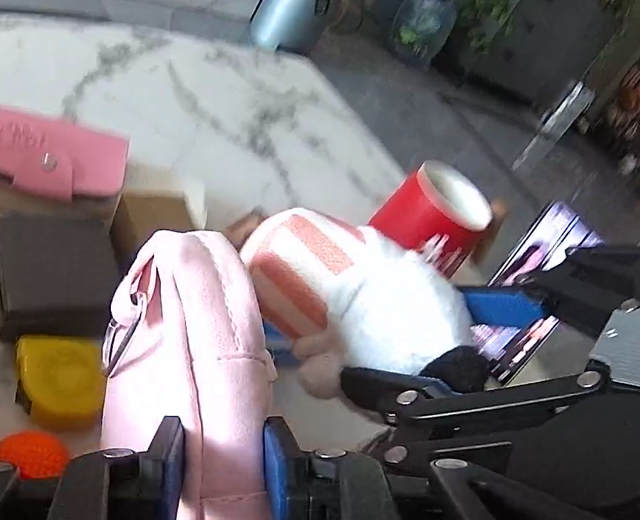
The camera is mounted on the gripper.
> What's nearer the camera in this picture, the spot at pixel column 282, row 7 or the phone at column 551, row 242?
the phone at column 551, row 242
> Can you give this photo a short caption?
Robot grippers reach over a cluttered table holding a pink pouch and a plush toy.
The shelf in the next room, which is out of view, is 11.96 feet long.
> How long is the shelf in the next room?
The shelf in the next room is 11.96 feet long.
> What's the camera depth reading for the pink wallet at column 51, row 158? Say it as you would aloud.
thirteen inches
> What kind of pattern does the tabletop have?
Grey marble-like veining
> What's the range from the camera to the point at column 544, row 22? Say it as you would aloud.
one hundred nine inches
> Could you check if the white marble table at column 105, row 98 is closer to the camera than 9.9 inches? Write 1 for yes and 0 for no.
0
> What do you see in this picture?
I see black gripper jaws around a pink pouch and a soft plush item, with a red cup, a phone, boxes and other small things on a table.
